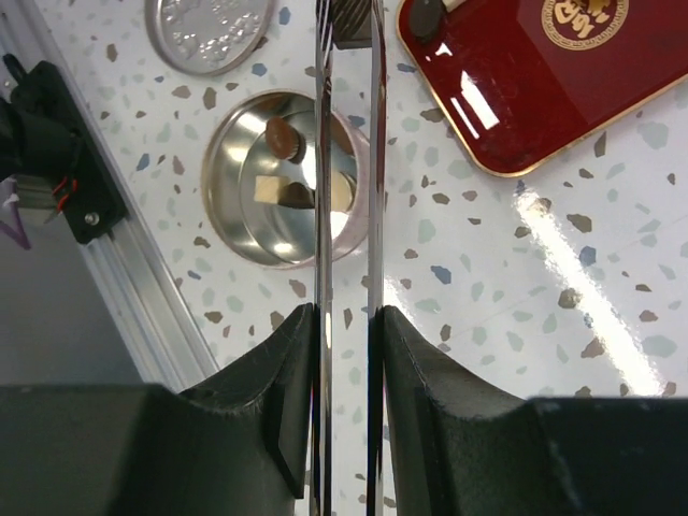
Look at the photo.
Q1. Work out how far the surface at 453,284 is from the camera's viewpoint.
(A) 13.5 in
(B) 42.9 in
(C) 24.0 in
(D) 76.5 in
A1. A

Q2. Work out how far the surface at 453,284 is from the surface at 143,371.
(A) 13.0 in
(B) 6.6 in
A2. A

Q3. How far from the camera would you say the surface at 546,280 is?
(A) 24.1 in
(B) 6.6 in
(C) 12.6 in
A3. C

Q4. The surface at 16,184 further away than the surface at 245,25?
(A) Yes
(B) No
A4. A

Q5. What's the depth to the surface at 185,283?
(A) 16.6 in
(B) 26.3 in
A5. A

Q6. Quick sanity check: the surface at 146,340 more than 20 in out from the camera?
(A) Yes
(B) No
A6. B

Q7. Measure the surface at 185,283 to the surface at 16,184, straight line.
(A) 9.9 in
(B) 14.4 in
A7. A

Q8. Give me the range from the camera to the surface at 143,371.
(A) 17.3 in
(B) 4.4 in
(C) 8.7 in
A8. A

